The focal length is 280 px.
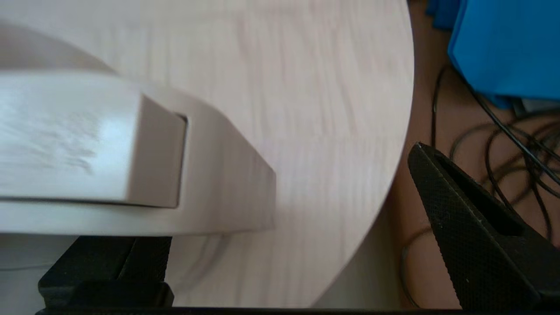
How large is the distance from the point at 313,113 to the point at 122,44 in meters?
0.203

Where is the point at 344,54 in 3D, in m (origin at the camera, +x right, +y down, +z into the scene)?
(0.053, -0.087, 0.237)

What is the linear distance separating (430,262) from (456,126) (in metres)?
0.241

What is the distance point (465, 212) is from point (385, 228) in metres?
0.434

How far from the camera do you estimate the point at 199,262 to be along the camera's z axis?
0.712 ft

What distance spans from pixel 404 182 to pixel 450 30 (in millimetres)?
315

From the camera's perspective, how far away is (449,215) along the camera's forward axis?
0.281 ft

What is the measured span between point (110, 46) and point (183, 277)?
9.13 inches

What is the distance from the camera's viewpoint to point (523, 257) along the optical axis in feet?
0.211

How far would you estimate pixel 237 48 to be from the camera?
0.825ft

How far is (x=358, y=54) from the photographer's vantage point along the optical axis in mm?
235

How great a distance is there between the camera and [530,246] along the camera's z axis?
0.067 m

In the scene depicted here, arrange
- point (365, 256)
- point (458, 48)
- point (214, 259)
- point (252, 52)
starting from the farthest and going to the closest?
point (365, 256) > point (458, 48) > point (252, 52) > point (214, 259)

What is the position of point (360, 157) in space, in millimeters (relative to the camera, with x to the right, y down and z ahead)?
(61, 0, 217)

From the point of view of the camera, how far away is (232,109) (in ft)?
0.775

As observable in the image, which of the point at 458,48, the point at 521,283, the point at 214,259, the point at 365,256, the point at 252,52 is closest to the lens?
the point at 521,283

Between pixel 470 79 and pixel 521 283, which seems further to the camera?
pixel 470 79

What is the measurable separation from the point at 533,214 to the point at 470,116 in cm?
18.5

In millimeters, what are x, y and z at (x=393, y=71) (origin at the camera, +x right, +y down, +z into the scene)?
(92, -70, 228)

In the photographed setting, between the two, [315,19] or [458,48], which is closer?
[315,19]

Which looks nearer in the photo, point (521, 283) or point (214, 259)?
point (521, 283)

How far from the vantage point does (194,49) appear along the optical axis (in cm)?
25.9

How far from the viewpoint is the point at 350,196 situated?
0.693 feet
